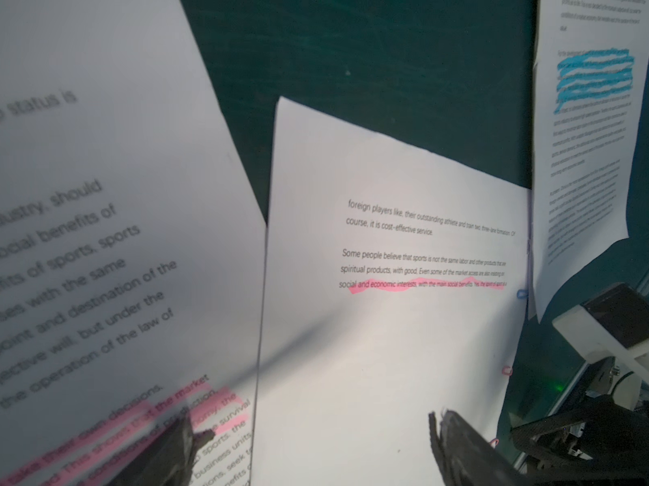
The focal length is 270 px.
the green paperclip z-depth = Green paperclip not found.
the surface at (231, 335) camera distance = 9.3 cm.
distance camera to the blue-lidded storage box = No blue-lidded storage box in view.
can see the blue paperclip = 1.
